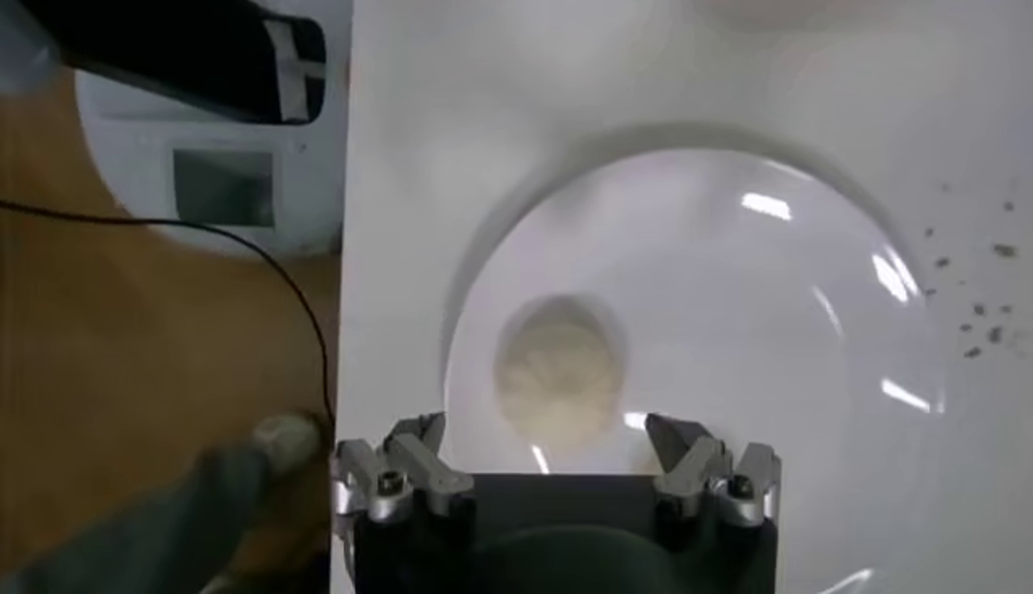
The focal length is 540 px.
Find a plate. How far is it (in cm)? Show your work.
Location: (740, 280)
Opposite edges: (486, 265), (933, 434)
Apparent size = √((933 − 486)² + (434 − 265)²) = 478 px
Real size ≈ 31.0 cm
Depth = focal length × real size / apparent size = 540 × 31.0 / 478 = 35.0 cm
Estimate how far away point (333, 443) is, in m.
1.19
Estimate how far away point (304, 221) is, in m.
0.89
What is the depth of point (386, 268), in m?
0.36
